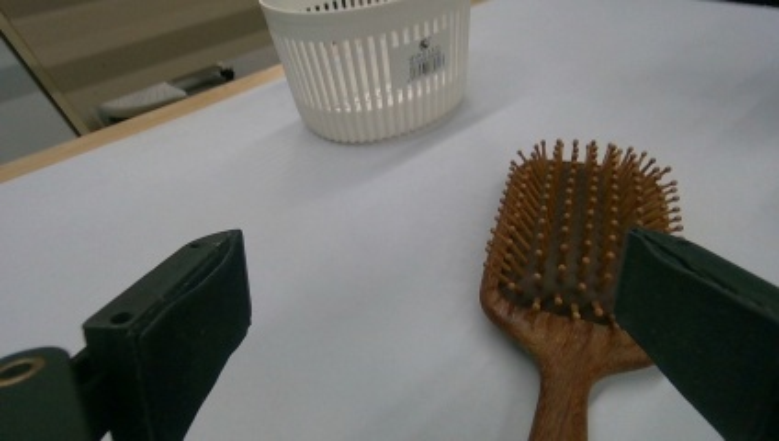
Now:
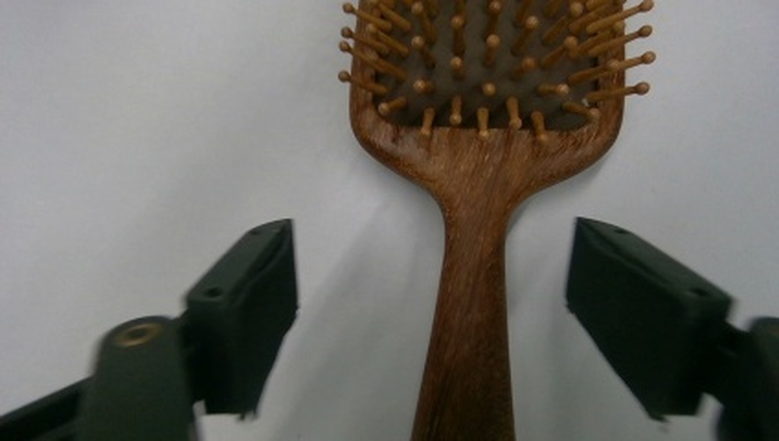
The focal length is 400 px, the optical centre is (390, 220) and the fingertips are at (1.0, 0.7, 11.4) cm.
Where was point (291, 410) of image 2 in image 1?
out of view
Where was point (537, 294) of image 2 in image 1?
out of view
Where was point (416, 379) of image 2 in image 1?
out of view
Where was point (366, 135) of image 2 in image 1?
[490, 305]
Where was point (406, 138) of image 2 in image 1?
[518, 313]
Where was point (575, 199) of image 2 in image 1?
[644, 395]
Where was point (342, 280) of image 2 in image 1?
[449, 408]
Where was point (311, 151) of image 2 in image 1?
[442, 312]
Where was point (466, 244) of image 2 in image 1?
[557, 392]
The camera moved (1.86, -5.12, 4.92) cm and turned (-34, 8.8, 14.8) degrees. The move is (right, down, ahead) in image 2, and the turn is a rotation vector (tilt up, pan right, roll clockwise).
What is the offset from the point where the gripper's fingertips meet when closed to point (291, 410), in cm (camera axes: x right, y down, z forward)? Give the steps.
In image 1: out of view, so can't triangulate
Depth ≈ 12.3 cm
Right of the camera = (x - centre x) × depth / focal length = (291 - 390) × 12.3 / 400 = -3.0 cm
Down from the camera = (y - centre y) × depth / focal length = (410 - 220) × 12.3 / 400 = 5.8 cm
From the fingertips = (right, down, depth) - fingertips = (-3.0, 5.8, 12.3) - (1.0, 0.7, 11.4) = (-4.0, 5.1, 0.9) cm
Between the fingers? no
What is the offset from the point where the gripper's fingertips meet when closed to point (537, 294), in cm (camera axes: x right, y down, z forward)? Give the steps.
In image 1: out of view, so can't triangulate
Depth ≈ 12.1 cm
Right of the camera = (x - centre x) × depth / focal length = (537 - 390) × 12.1 / 400 = 4.4 cm
Down from the camera = (y - centre y) × depth / focal length = (294 - 220) × 12.1 / 400 = 2.2 cm
From the fingertips = (right, down, depth) - fingertips = (4.4, 2.2, 12.1) - (1.0, 0.7, 11.4) = (3.4, 1.5, 0.7) cm
Between the fingers? maybe
